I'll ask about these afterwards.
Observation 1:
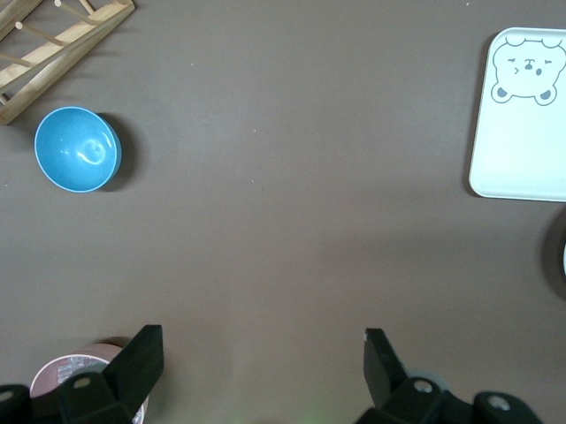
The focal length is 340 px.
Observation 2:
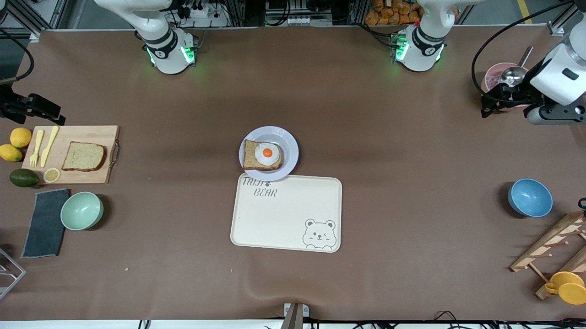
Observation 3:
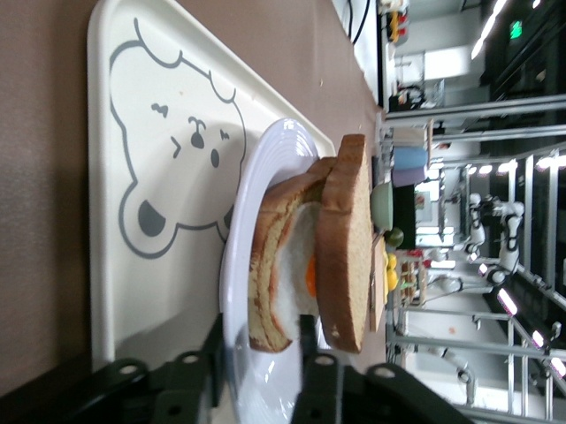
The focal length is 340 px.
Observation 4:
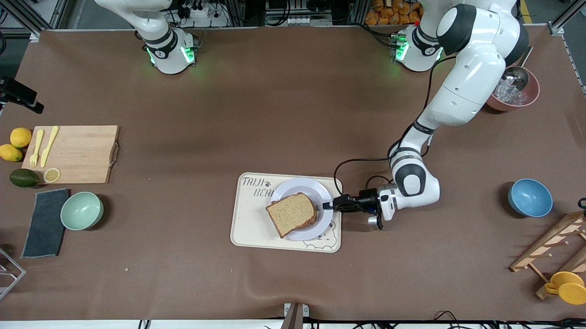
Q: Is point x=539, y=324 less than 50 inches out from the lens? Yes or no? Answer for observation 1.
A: yes
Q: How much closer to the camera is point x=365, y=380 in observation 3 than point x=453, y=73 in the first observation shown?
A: 17.4 inches
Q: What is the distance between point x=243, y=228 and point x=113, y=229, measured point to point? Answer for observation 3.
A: 2.2 inches
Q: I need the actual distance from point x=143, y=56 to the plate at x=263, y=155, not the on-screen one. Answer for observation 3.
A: 2.8 inches
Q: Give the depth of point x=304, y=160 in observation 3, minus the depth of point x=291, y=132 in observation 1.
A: -12.7 inches
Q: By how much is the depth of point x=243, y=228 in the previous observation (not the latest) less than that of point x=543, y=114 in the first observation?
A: 15.7 inches
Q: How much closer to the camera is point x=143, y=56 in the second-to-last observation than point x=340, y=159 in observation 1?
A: 17.2 inches
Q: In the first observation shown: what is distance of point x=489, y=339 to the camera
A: 24.8 inches
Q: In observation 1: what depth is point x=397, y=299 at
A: 24.5 inches
